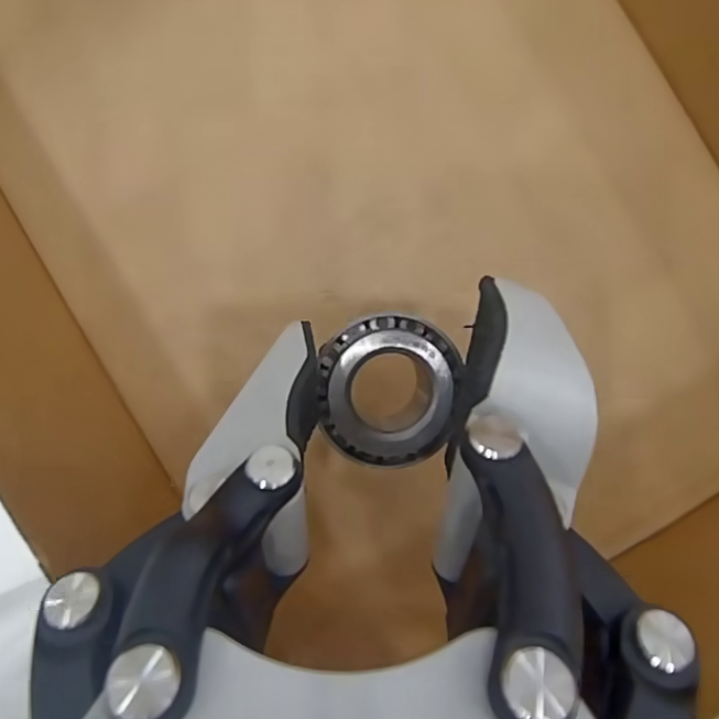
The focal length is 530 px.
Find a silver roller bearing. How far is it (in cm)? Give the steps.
Position in the image: (394, 436)
Opposite edges: (387, 466), (391, 314)
Apparent span = √((391 - 387)² + (466 - 314)²) = 152 px
Physical span ≈ 3.7 cm
Distance from the camera = focal length · physical span / apparent span = 530 · 3.7 / 152 = 12.9 cm
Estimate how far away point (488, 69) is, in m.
0.16
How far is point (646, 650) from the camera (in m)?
0.06
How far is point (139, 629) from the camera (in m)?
0.06
